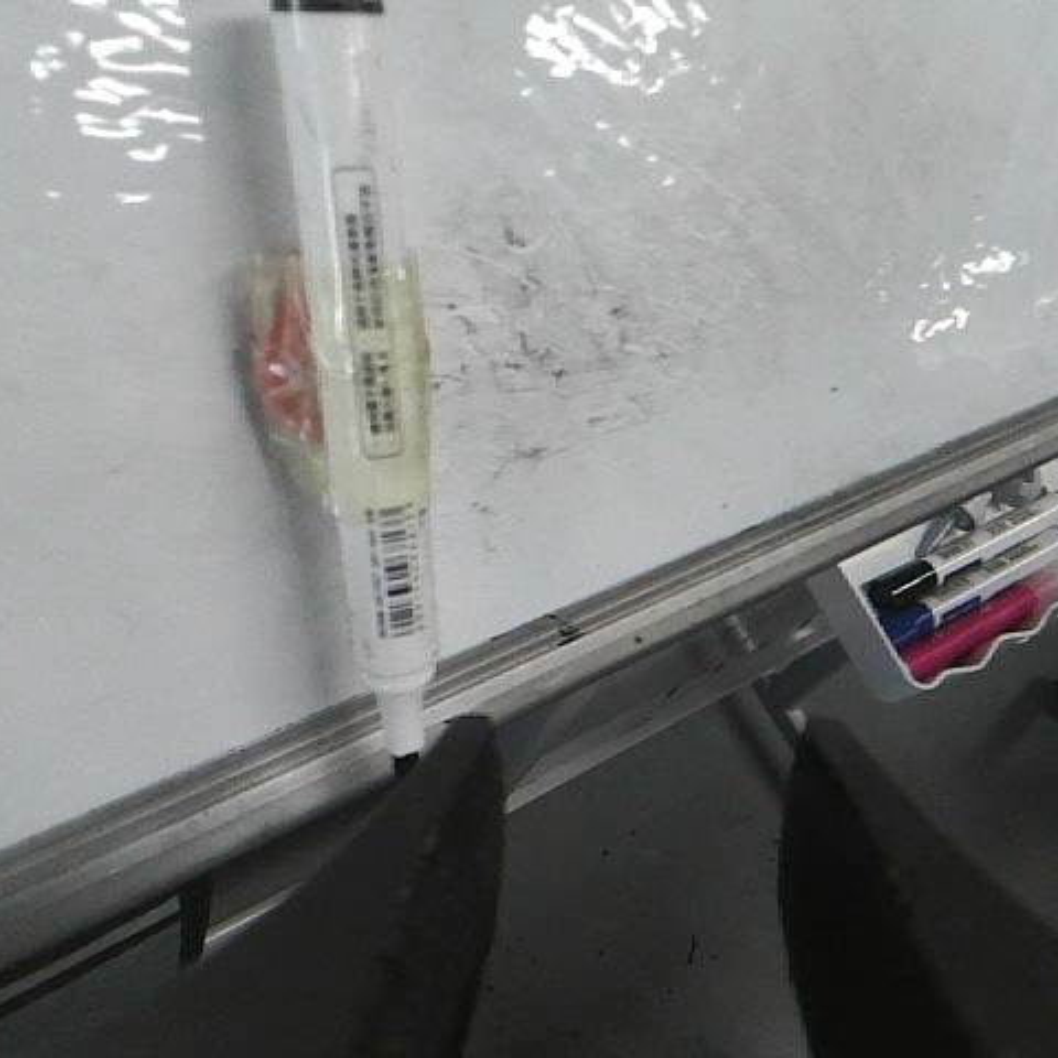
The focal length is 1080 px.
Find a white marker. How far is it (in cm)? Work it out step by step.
Position in the image: (360, 276)
Endpoints: (320, 380), (425, 367)
Span in pixels = √((425 − 320)² + (380 − 367)²) = 106 px
True span ≈ 1.6 cm
Distance = focal length × true span ÷ span in pixels = 1080 × 1.6 ÷ 106 = 16.3 cm
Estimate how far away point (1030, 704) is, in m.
1.404
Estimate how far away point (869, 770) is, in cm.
10.1
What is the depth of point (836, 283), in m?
0.266
